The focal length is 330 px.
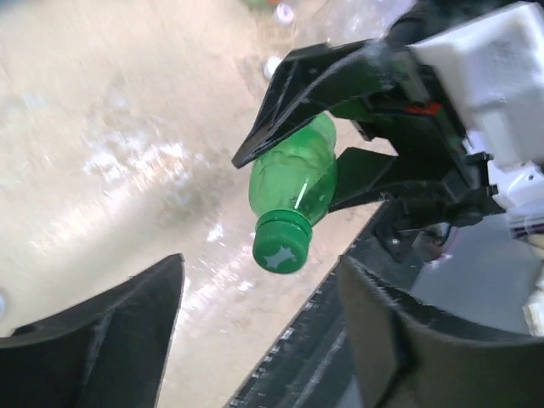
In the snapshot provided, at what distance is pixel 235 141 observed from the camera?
40.9cm

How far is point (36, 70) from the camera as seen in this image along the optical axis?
0.309 meters

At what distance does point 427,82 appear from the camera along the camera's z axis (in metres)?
0.166

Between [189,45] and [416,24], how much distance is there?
29.9 cm

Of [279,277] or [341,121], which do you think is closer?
[279,277]

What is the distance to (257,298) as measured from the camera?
378mm

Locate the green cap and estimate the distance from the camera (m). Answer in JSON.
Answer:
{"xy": [280, 247], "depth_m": 0.169}

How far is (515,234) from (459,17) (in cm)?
70.8

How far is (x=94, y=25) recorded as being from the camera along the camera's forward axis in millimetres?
348

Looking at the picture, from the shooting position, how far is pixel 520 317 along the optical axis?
66.0cm

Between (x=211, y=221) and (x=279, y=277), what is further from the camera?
(x=279, y=277)

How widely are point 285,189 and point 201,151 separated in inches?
8.54

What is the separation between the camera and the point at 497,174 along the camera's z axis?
0.401 m

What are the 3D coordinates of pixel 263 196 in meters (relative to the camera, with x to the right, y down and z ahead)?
(-0.009, -0.006, 0.199)

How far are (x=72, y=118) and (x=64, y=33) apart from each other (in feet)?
0.301

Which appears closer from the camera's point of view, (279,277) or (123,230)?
(123,230)

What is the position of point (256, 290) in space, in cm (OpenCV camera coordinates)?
(-2.4, 9.5, 37.9)

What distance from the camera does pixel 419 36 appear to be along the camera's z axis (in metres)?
0.190
